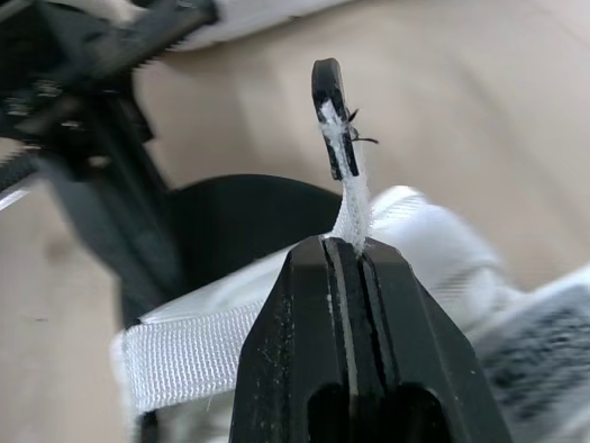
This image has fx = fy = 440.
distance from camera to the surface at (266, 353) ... 6.3cm
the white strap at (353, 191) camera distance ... 8.0cm
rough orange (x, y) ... No rough orange visible
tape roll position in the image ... Not visible
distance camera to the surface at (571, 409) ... 7.6cm
